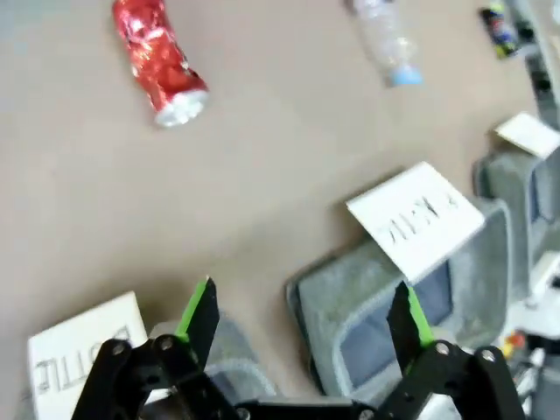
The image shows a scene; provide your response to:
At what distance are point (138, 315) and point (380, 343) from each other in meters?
0.295

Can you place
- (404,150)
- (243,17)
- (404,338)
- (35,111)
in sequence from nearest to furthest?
(404,338) < (35,111) < (243,17) < (404,150)

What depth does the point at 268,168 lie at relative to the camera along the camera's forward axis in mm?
323

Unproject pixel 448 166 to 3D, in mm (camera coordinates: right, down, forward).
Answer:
(248, -91, 435)

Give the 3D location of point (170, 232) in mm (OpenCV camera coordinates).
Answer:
(-109, 6, 283)

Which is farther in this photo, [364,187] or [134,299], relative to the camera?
[364,187]

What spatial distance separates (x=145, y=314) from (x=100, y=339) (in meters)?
0.061

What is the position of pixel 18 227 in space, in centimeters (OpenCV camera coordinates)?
(-24.9, 0.1, 21.9)

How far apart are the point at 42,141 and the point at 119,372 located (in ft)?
0.853

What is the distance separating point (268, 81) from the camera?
12.54 inches

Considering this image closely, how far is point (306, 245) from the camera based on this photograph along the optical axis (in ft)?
1.123

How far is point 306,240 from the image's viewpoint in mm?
343

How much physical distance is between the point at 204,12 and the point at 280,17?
0.091m

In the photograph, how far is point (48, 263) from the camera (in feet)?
0.766

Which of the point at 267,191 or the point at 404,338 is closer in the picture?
the point at 404,338

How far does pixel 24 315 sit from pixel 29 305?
0.013 m

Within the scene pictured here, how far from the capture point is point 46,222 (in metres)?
0.232

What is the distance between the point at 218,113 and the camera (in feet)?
0.979

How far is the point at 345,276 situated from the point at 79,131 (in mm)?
286

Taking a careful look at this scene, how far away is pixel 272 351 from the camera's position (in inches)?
12.98

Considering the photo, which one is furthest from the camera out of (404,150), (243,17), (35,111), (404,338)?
(404,150)

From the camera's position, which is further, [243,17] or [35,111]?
[243,17]

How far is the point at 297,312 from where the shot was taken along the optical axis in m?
0.332
